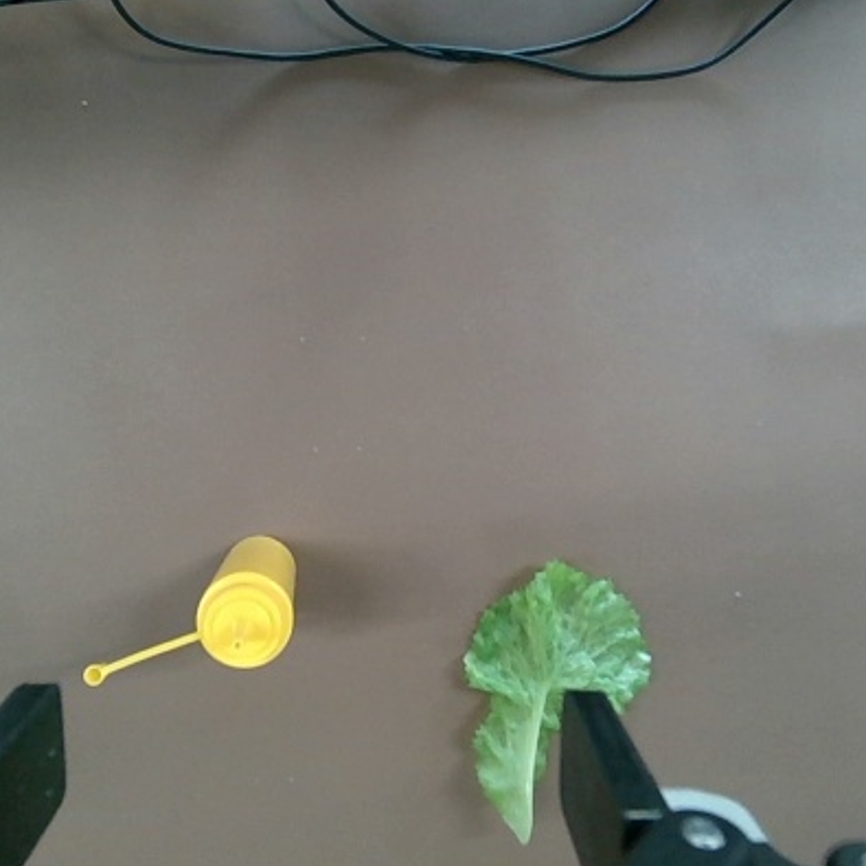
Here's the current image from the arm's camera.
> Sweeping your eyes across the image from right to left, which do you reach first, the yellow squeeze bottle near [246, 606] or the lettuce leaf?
the lettuce leaf
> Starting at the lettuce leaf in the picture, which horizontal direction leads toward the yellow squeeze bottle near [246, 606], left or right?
left
